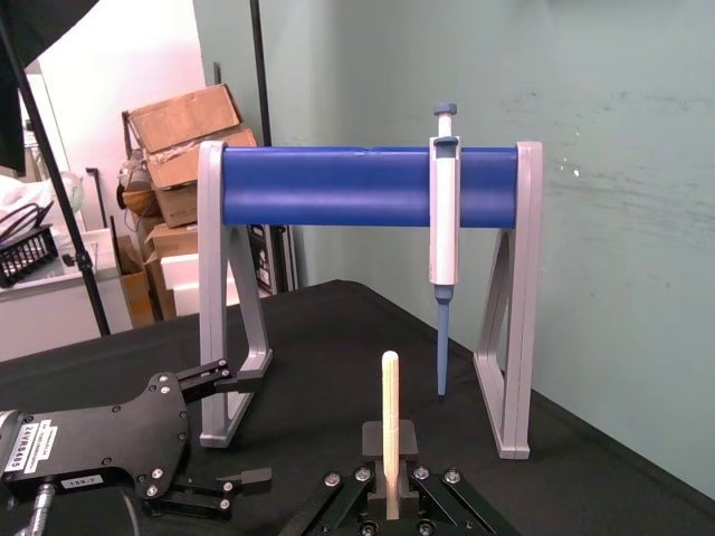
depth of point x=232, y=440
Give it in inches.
Around 16.9in
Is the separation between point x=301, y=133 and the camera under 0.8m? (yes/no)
No
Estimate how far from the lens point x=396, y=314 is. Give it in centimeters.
Around 67.3cm
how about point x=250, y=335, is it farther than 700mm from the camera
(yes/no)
No
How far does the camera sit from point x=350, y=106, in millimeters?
Around 1173mm
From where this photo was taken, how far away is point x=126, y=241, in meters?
Around 2.250m
